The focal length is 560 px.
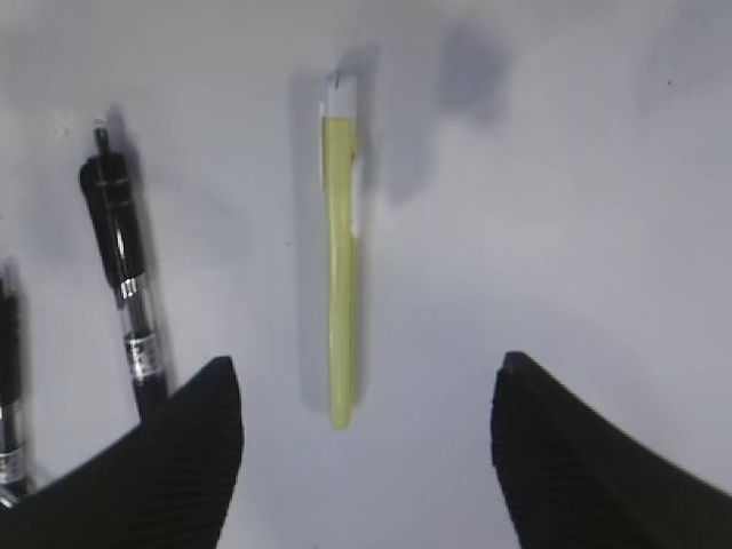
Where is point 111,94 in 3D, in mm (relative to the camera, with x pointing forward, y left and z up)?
(188, 85, 53)

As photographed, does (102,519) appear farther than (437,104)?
No

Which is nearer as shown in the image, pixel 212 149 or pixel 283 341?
pixel 212 149

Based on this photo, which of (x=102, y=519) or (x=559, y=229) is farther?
(x=559, y=229)

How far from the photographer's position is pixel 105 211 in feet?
0.628

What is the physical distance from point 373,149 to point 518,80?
50mm

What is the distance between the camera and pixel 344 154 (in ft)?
0.575

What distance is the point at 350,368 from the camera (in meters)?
0.206

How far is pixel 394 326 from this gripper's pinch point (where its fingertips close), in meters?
0.088

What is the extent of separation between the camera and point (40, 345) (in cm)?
22.3

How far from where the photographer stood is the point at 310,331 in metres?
0.212

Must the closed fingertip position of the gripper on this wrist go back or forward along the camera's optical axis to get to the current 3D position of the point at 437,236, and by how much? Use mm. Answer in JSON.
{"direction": "forward", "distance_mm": 74}

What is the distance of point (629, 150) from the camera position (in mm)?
180

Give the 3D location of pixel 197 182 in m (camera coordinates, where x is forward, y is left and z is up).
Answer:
(0.196, 0.059, 0.024)

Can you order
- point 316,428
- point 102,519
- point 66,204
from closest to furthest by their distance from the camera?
point 102,519 < point 66,204 < point 316,428

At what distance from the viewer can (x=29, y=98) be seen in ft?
0.624

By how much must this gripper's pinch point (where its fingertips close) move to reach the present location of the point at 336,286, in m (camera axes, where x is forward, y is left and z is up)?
(0.071, 0.010, 0.014)

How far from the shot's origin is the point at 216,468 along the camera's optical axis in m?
0.101

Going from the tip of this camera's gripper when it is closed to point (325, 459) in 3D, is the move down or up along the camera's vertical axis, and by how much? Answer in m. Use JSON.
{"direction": "down", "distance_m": 0.060}

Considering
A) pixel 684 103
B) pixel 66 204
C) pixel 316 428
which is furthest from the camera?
pixel 316 428

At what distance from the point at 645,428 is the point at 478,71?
0.485 feet

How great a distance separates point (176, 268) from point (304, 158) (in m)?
0.064

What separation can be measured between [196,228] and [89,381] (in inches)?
3.27

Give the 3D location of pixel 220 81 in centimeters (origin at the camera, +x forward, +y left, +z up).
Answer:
(18.3, 4.8, 5.6)

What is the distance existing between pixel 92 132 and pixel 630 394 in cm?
21.4

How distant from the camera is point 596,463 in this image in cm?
7.7
